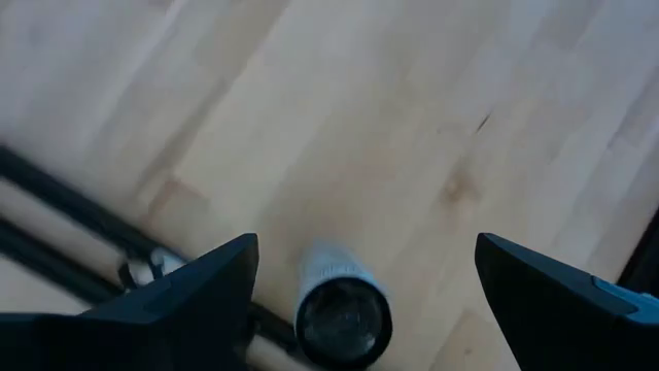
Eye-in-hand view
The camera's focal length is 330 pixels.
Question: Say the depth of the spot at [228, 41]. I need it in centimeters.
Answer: 33.0 cm

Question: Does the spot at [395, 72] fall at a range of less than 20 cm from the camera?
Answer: No

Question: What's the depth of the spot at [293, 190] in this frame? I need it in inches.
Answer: 13.2 in

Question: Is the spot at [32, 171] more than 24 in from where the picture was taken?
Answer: No

